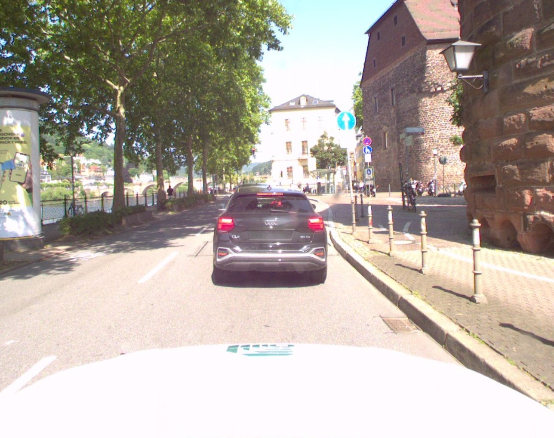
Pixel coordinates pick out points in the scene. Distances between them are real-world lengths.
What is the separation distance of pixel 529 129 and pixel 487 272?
2.62 m

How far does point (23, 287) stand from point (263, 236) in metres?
4.21

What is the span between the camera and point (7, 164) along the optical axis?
1053 centimetres

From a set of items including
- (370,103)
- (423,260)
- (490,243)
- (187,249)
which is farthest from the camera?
(370,103)

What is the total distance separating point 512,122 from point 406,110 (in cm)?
3938

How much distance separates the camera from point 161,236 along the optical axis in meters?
13.2

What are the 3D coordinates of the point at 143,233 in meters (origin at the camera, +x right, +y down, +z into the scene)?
(-4.81, 0.49, 14.72)

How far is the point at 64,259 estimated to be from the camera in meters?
9.86

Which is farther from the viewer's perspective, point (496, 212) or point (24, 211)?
point (24, 211)

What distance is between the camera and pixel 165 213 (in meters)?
26.1

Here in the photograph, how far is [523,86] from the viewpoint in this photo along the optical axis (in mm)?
6895

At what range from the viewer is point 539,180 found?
22.4 ft

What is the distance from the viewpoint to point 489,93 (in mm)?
7682

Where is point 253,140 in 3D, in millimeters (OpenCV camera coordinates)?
(-2574, -8320, 43491)

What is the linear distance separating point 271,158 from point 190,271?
206ft

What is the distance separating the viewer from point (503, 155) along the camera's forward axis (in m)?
7.49

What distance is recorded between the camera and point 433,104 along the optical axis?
4018 cm

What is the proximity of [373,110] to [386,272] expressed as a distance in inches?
1955

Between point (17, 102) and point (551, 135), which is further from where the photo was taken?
point (17, 102)

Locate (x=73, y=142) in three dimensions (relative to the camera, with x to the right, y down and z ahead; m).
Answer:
(-11.57, -4.30, 22.70)

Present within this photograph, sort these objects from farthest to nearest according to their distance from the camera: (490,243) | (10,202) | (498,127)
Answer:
(10,202)
(490,243)
(498,127)

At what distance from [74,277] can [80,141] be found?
723 inches
